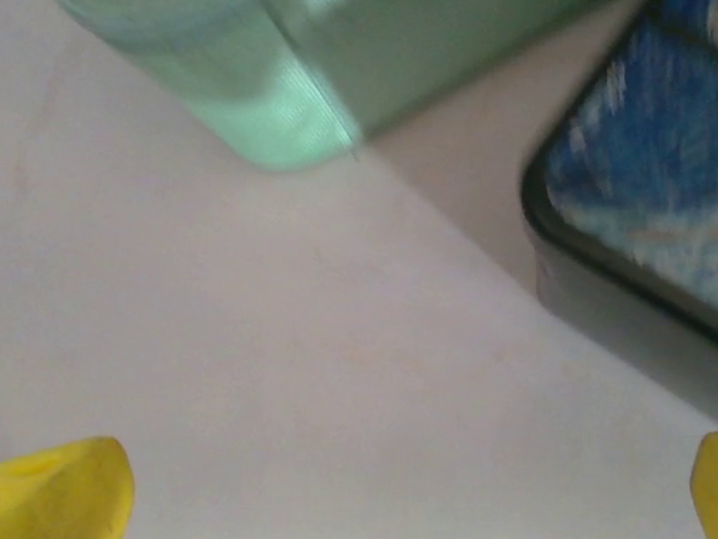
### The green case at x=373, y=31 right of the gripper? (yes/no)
no

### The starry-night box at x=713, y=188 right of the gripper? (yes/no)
yes

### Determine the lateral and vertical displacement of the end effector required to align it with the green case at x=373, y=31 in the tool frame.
left by 0.011 meters, then up by 0.058 meters

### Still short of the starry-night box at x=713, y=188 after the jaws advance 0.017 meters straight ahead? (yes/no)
yes

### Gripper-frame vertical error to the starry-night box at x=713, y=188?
up by 0.039 meters

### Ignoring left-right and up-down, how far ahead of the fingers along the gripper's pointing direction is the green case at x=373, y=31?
roughly 0.102 meters

